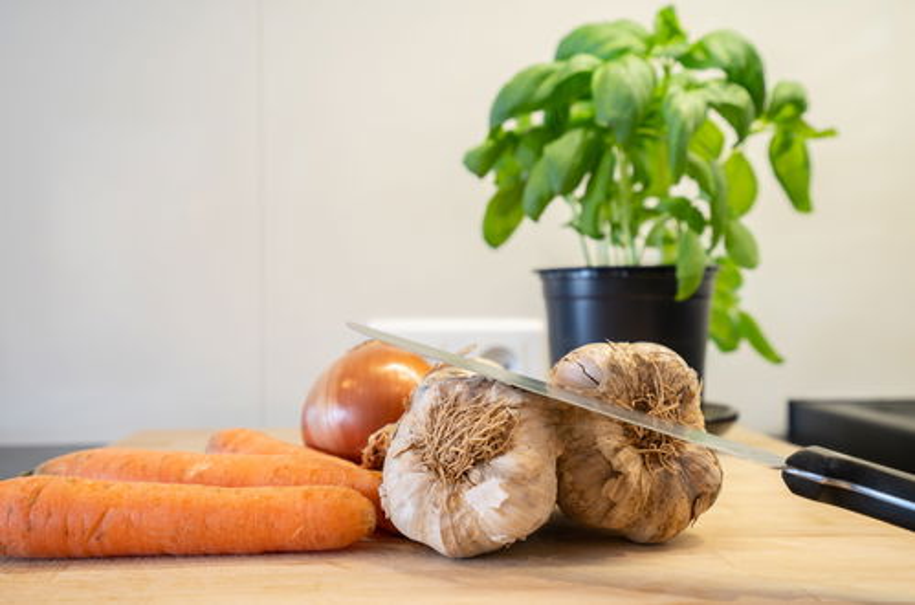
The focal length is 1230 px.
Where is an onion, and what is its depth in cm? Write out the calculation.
Location: (360, 396)
Opposite edges: (307, 444), (409, 352)
Size in the image = √((409 − 307)² + (444 − 352)²) = 137 px
True size ≈ 5.9 cm
Depth = focal length × true size ÷ size in the image = 1230 × 5.9 ÷ 137 = 53.0 cm
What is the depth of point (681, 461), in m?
0.430
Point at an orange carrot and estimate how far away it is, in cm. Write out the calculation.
Location: (211, 470)
Opposite edges: (39, 466), (380, 477)
Size in the image = √((380 − 39)² + (477 − 466)²) = 341 px
True size ≈ 13.1 cm
Depth = focal length × true size ÷ size in the image = 1230 × 13.1 ÷ 341 = 47.3 cm
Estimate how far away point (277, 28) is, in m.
0.747
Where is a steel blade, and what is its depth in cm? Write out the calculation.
Location: (578, 400)
Opposite edges: (347, 323), (783, 466)
Size in the image = √((783 − 347)² + (466 − 323)²) = 459 px
True size ≈ 15.3 cm
Depth = focal length × true size ÷ size in the image = 1230 × 15.3 ÷ 459 = 41.0 cm
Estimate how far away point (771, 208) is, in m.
0.779
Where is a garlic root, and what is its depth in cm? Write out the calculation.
Location: (631, 453)
Opposite edges: (613, 343), (651, 541)
Size in the image = √((651 − 613)² + (541 − 343)²) = 202 px
True size ≈ 7.0 cm
Depth = focal length × true size ÷ size in the image = 1230 × 7.0 ÷ 202 = 42.6 cm
